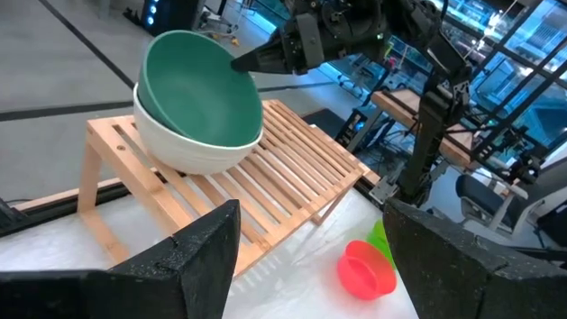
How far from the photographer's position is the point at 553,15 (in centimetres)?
348.7

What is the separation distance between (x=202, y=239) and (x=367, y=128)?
2.241 metres

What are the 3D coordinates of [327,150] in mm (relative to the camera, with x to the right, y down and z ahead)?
(89, -19, 584)

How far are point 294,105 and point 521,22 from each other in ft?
10.024

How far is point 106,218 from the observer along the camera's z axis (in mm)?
450

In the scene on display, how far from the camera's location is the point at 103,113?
1.871 meters

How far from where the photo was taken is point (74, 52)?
88.67 inches

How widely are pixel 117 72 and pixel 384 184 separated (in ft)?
7.440

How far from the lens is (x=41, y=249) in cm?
37.7

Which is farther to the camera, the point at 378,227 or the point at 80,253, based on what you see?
the point at 378,227

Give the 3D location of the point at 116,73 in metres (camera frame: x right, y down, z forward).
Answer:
(-1.307, -0.675, 2.294)

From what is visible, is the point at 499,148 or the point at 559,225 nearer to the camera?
the point at 499,148

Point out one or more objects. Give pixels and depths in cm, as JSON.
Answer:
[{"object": "cream bowl", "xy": [190, 145], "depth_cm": 29.1}]

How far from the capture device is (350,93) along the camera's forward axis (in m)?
4.980

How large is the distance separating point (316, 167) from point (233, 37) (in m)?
4.350

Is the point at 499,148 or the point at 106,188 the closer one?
the point at 106,188

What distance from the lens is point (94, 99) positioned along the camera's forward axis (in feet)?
6.356

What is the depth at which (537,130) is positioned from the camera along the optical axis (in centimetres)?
381.3
